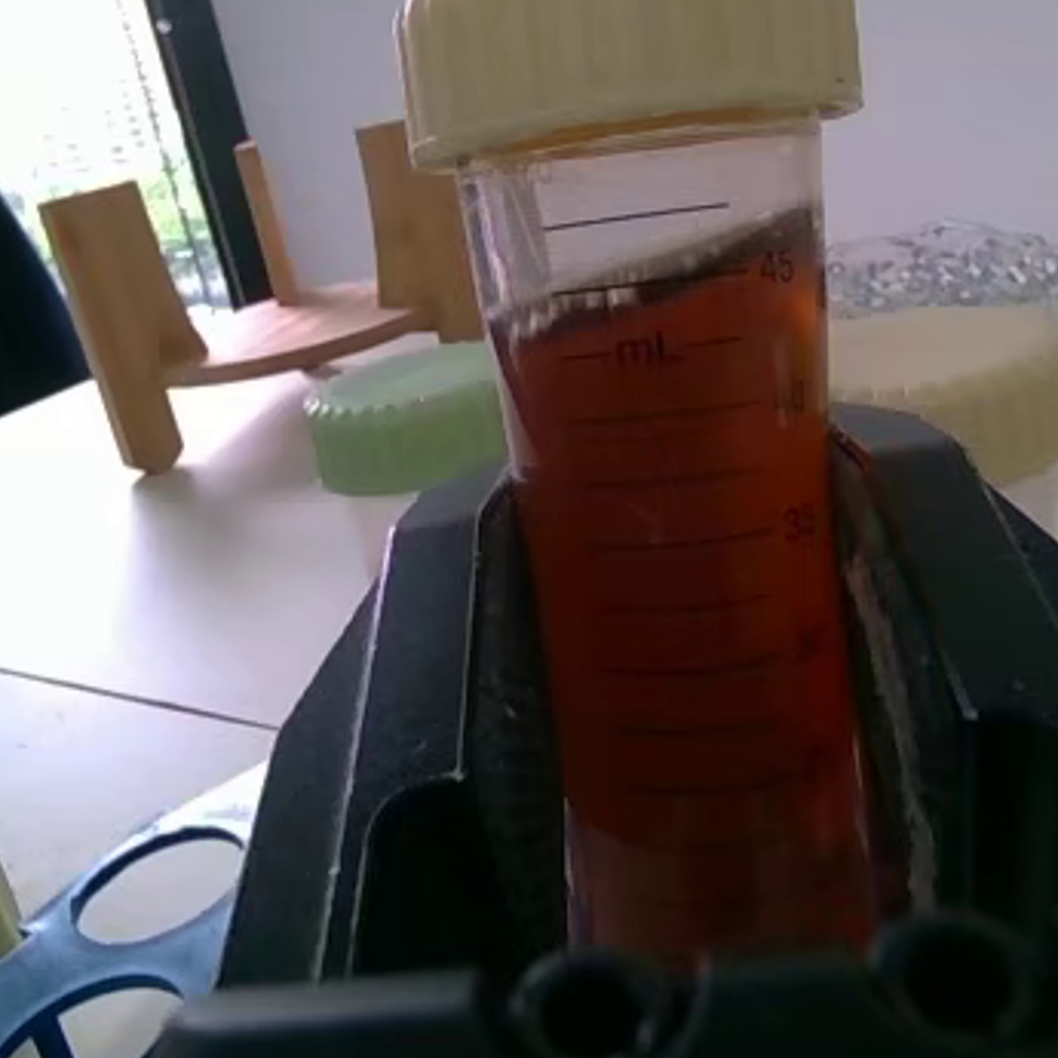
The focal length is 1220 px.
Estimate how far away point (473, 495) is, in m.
0.090
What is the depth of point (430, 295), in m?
0.605
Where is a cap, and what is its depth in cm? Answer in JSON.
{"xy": [651, 23], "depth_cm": 7.3}
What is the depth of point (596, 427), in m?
0.081
